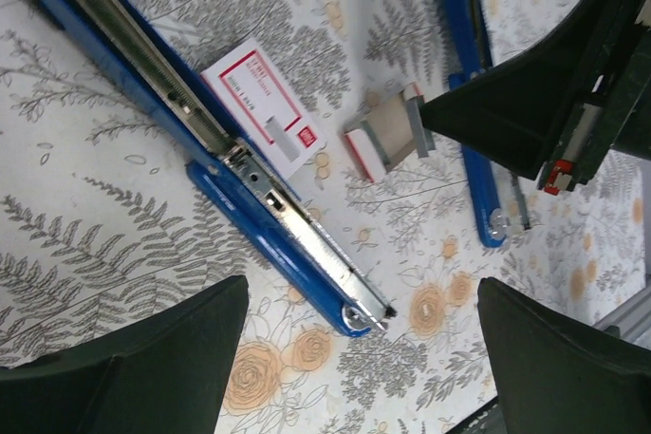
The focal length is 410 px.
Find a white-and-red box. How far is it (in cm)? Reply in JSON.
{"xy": [248, 84], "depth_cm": 21.1}
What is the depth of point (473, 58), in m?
0.310
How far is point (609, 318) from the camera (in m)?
0.548
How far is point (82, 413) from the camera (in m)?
0.063
